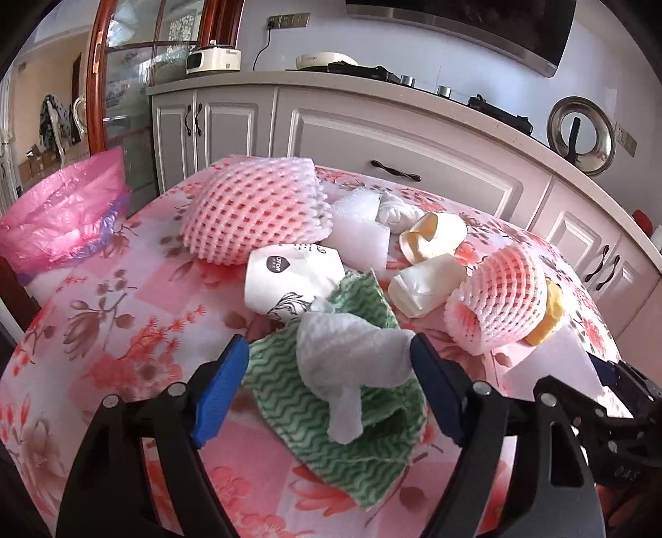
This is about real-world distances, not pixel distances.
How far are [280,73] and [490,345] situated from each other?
72.5 cm

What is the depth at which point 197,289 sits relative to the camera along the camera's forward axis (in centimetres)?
19.6

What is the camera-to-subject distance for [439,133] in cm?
47.4

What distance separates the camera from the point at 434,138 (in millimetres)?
487

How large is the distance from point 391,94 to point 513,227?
15.63 inches

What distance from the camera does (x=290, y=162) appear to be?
0.16 m

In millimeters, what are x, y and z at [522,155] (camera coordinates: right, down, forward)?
(424, -258, 401)

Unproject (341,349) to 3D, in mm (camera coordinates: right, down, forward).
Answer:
(5, 38, 124)

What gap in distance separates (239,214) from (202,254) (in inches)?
2.28

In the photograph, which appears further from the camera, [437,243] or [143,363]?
[437,243]

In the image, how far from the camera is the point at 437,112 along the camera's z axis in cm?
43.0

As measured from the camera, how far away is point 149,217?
26.7cm

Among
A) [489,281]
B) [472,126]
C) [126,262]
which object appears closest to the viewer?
[489,281]

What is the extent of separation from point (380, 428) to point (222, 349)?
115mm

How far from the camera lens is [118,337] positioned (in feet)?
0.47

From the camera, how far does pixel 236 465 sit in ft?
0.34

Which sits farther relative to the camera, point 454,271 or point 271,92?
point 271,92

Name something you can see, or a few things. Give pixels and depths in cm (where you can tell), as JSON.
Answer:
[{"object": "round steel lid", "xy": [581, 141]}, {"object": "pink floral tablecloth", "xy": [124, 315], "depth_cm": 15.9}, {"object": "cream appliance", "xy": [213, 60]}]
